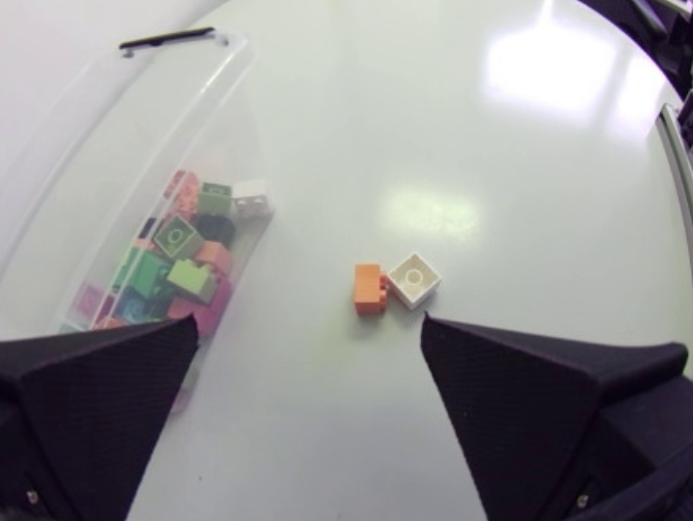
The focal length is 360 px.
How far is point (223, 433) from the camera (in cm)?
25.5
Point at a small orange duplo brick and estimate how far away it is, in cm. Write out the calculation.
Position in the image: (371, 277)
Edge pixels: (371, 265), (371, 314)
Span in pixels = 314 − 265 = 49 px
Actual span ≈ 3.8 cm
Distance = focal length × actual span / span in pixels = 360 × 3.8 / 49 = 27.9 cm
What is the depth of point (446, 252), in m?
0.30
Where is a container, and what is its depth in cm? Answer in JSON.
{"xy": [113, 238], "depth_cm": 15.0}
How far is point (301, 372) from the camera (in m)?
0.27
